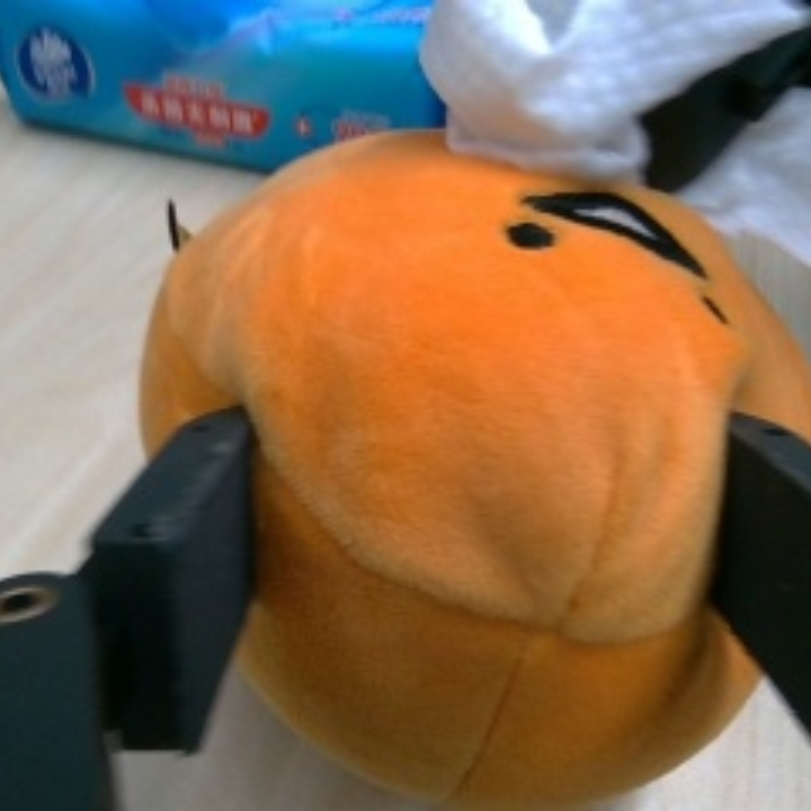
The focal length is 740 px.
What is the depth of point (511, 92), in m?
0.102
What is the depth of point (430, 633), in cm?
7.8
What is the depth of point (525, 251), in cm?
8.5
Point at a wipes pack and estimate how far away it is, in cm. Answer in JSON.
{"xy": [234, 82], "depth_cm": 27.8}
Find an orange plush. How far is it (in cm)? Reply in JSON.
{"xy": [488, 336], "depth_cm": 7.9}
